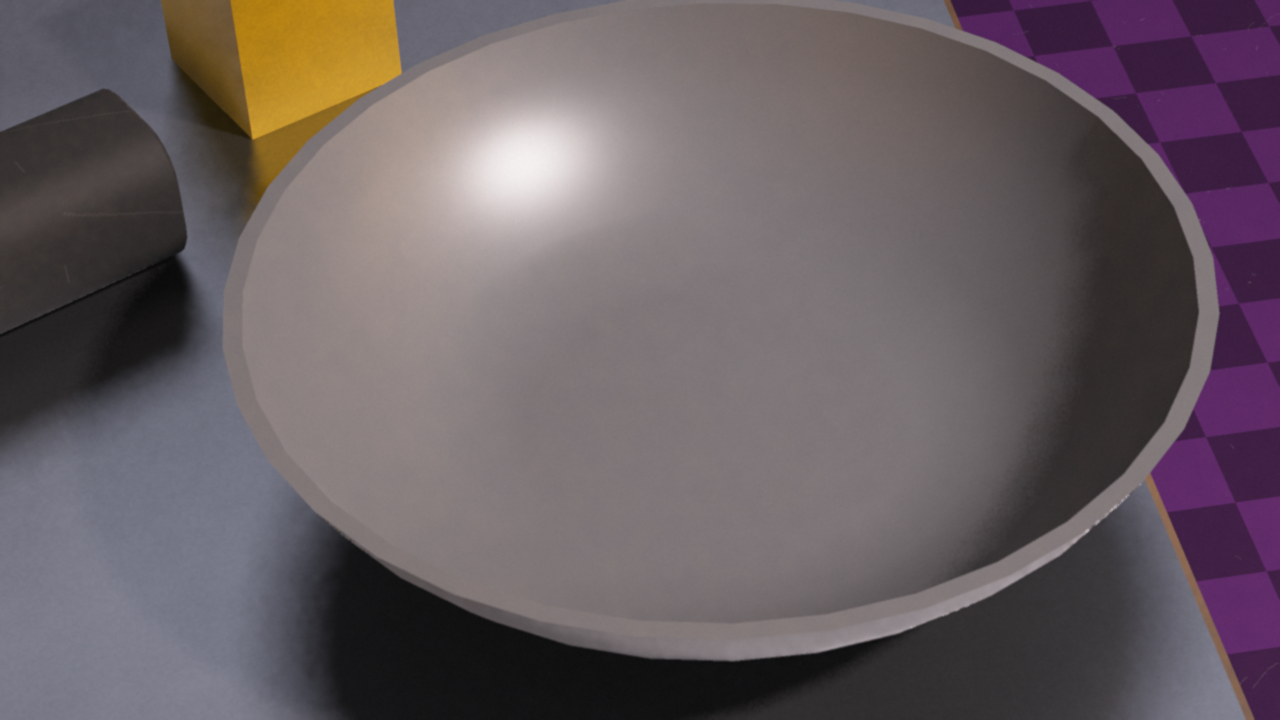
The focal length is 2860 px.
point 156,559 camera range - 45 cm
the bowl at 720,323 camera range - 48 cm
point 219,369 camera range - 48 cm
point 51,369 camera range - 48 cm
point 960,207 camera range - 48 cm
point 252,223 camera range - 46 cm
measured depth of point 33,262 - 48 cm
